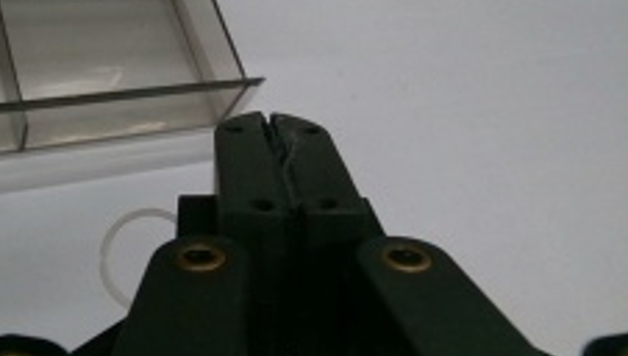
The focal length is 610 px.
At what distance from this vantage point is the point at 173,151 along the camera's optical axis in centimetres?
20.9

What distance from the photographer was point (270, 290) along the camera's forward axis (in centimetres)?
8.5

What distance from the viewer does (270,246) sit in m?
0.084

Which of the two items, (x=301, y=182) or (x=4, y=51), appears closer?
(x=301, y=182)

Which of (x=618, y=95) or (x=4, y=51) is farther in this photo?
(x=618, y=95)

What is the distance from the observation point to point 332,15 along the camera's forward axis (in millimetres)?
284

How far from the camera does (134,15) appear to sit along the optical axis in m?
0.229

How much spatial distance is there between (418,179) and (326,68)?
0.201 ft

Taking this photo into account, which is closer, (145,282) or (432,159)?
(145,282)

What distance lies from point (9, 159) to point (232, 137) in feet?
0.353

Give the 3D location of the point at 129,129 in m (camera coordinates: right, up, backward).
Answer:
(-0.063, 0.016, -0.198)

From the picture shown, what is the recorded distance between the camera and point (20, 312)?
16.1 cm

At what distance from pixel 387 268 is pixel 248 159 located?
0.032 m

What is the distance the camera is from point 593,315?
26.8cm

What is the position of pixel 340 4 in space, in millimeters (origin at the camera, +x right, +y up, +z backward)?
(12, 83, -291)

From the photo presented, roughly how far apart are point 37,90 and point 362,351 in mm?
161

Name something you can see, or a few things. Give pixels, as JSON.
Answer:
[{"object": "thin white ring", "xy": [120, 246]}]

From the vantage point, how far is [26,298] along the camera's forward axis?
0.535ft
